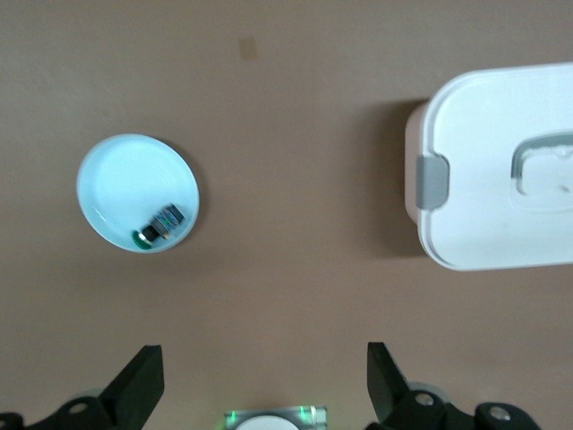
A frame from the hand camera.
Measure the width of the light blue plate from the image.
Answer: 0.189 m wide.
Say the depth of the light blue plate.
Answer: 0.543 m.
